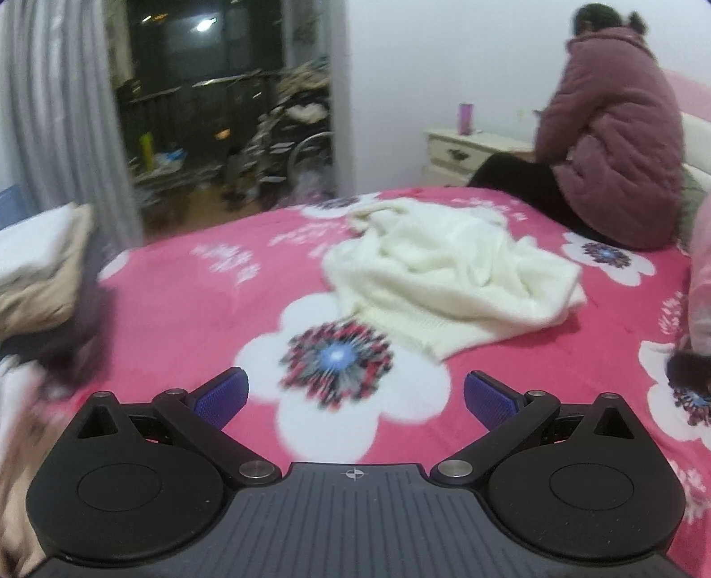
distance from camera to the spot at pixel x=533, y=170?
Answer:
The depth is 79 cm.
I'm wondering how far the spot at pixel x=282, y=149 is from the spot at pixel x=260, y=166.
Answer:
Looks like 21 cm.
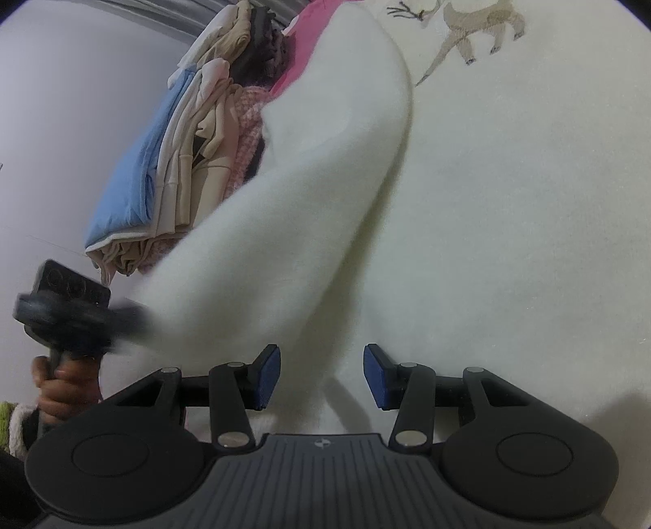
distance from camera to the spot at pixel x=222, y=142?
Answer:
The depth is 35 cm.
I'm wondering how far the spot at pixel x=140, y=151 is from the spot at pixel x=222, y=142.
Answer:
Looks like 11 cm.
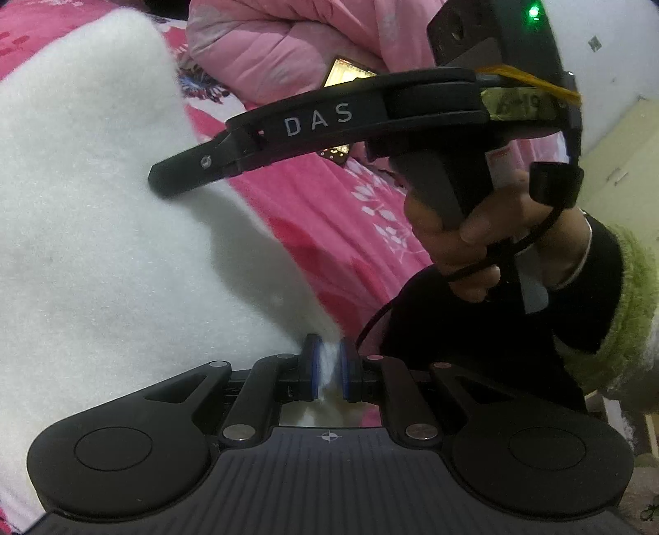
distance from camera to the spot at pixel x=505, y=136?
Answer:
The depth is 11 cm.
I'm wondering how far the spot at pixel x=505, y=136 is from the spot at pixel x=229, y=422.
Answer:
Looks like 15 cm.
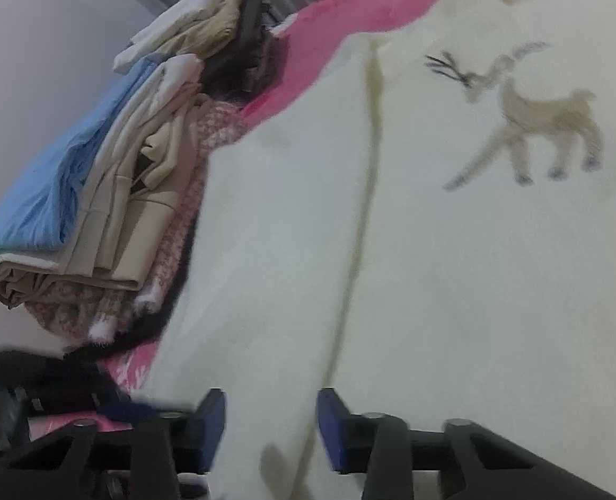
distance from camera to the spot at pixel x=476, y=180?
Answer:
The depth is 22 cm.
I'm wondering how far the spot at pixel x=463, y=52 is from the spot at pixel x=5, y=340.
Answer:
Looks like 127 cm.
